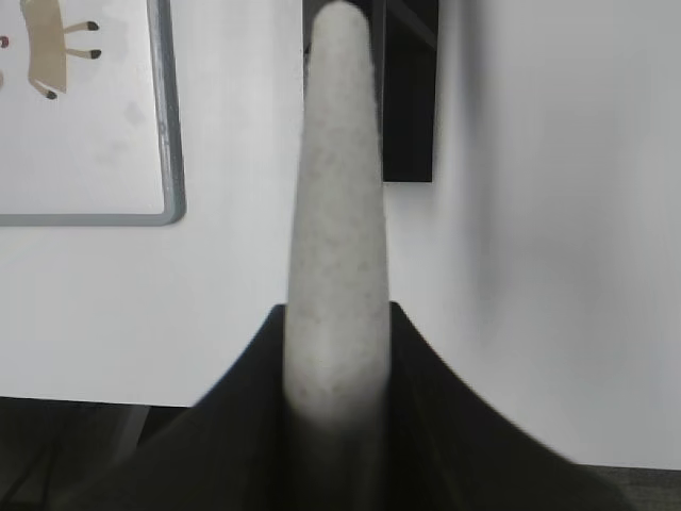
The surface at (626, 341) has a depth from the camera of 33.6 cm.
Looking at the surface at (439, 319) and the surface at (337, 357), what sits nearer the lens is the surface at (337, 357).
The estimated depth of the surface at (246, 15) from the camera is 31.1 cm.
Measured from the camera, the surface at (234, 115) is 32.5 cm away.
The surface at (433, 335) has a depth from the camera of 34.7 cm.
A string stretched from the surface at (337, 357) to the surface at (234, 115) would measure 26.5 cm.
